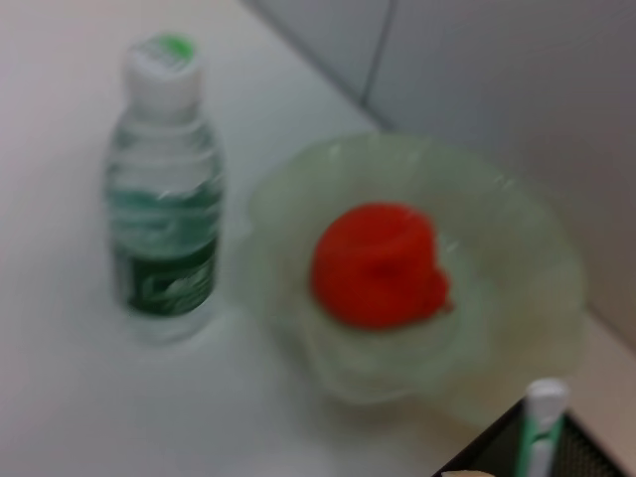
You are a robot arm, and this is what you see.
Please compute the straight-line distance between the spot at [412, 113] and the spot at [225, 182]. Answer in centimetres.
16.8cm
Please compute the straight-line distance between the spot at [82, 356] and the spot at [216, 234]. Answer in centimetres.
11.4cm
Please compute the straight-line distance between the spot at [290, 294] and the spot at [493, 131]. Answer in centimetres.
19.6cm
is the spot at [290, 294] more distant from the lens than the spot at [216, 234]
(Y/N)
Y
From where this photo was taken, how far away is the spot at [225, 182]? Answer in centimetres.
46.1cm
